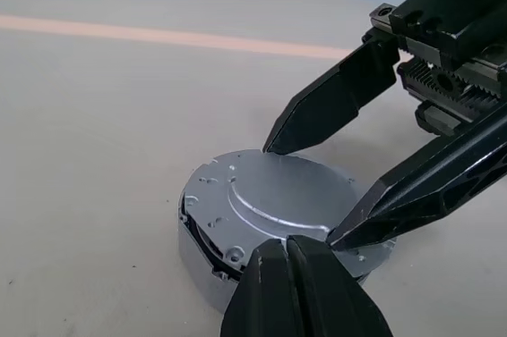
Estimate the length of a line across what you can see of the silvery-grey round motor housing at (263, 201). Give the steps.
True size ~ 7.7 cm
Edges: (182, 260), (318, 163)
Apparent size = sqrt((318 - 182)**2 + (260 - 163)**2) = 167 px
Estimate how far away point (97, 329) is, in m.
0.132
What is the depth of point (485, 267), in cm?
18.2
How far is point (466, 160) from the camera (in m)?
0.106
